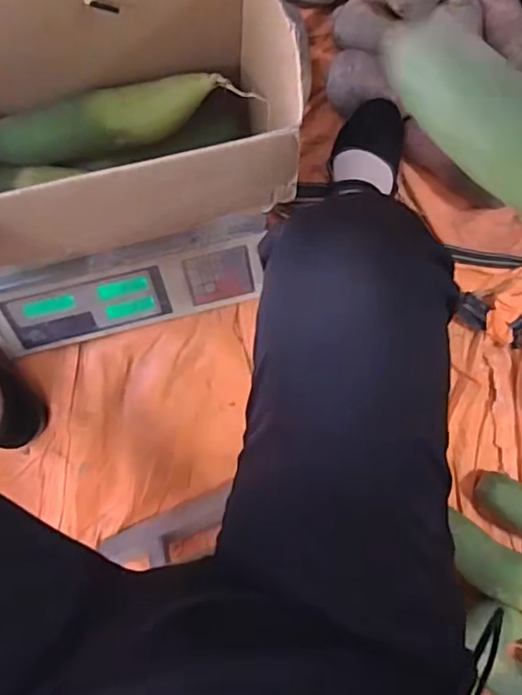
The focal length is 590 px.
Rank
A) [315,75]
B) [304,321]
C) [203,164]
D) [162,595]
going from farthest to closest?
[315,75], [162,595], [203,164], [304,321]

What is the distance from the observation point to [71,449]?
739 mm

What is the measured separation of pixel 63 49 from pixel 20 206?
0.176m

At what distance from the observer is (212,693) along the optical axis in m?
0.353

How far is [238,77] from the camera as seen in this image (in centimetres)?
56.5

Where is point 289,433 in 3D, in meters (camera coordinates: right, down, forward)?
(0.019, 0.053, 0.373)

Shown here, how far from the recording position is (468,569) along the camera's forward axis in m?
0.707

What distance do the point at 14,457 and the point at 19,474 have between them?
2.2cm

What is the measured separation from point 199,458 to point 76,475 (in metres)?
0.148

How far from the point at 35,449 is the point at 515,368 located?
62.3 centimetres

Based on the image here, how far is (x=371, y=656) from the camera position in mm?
355

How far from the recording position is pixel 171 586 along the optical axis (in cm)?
44.6

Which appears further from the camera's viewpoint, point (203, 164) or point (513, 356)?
point (513, 356)

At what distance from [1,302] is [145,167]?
36.5 cm

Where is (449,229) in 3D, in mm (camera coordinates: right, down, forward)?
(254, -160, 761)

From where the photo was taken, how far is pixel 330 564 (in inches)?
14.60

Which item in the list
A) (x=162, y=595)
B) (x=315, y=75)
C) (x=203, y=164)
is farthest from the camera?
(x=315, y=75)

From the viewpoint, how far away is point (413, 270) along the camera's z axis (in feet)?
1.059

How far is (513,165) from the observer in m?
0.299

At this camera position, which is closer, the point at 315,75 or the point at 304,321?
the point at 304,321

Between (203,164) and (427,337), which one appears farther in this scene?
(203,164)

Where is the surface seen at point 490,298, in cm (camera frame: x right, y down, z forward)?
(30.8, -6.7, 76.3)

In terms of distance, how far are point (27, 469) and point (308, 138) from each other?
54.5 centimetres
